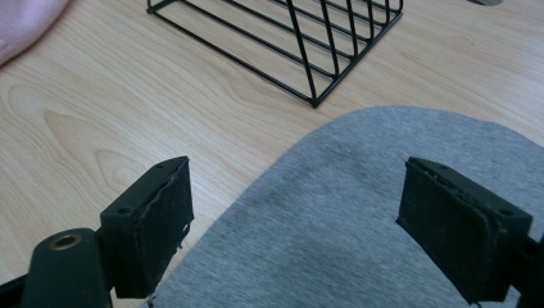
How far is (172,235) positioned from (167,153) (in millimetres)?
111

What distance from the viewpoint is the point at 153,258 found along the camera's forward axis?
7.0cm

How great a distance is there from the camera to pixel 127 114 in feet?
0.652

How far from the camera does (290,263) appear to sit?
144mm

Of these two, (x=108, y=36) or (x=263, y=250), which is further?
(x=108, y=36)

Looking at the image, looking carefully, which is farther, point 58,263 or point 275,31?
point 275,31

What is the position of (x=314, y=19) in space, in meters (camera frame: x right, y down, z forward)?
(0.042, -0.129, 0.267)

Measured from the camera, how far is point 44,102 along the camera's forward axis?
7.96 inches

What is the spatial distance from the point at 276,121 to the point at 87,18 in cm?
21.2

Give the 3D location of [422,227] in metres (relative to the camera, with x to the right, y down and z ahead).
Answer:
(0.047, 0.023, 0.086)

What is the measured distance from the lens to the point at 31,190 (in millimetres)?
165

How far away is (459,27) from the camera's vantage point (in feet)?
0.889

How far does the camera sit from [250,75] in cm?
22.5

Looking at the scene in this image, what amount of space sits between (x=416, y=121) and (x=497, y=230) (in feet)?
0.489

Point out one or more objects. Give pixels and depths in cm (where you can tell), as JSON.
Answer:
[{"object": "rack", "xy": [289, 39]}, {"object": "grey beanie", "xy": [358, 217], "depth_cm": 15.9}]

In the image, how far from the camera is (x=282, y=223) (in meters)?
0.155

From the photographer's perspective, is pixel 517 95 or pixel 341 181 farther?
pixel 517 95
